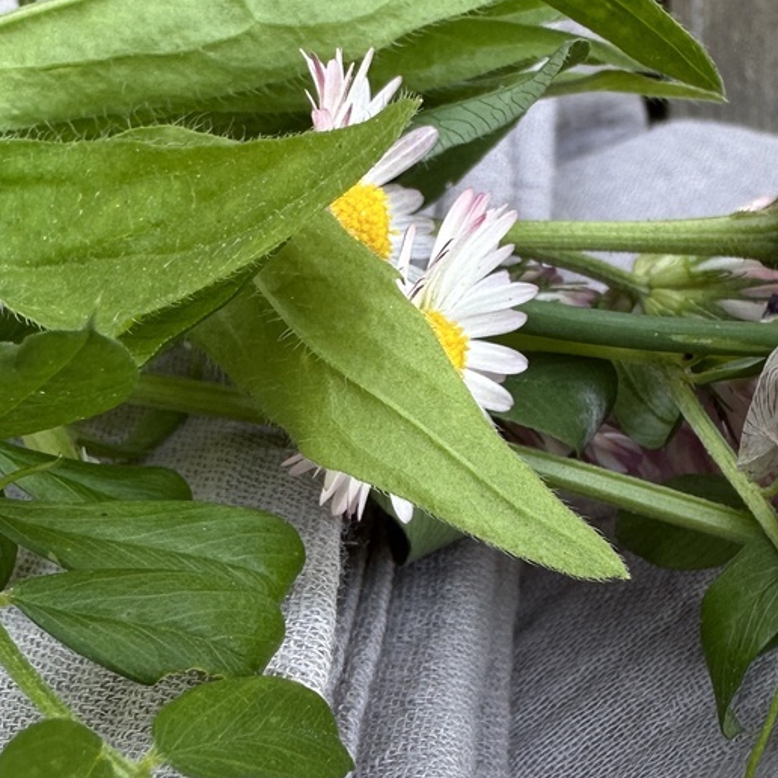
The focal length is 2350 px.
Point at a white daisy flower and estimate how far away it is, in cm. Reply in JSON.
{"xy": [477, 296], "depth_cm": 15.1}
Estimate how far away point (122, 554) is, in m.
0.133
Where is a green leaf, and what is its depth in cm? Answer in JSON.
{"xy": [388, 395], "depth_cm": 13.5}
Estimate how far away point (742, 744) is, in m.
0.163
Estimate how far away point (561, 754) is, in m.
0.171
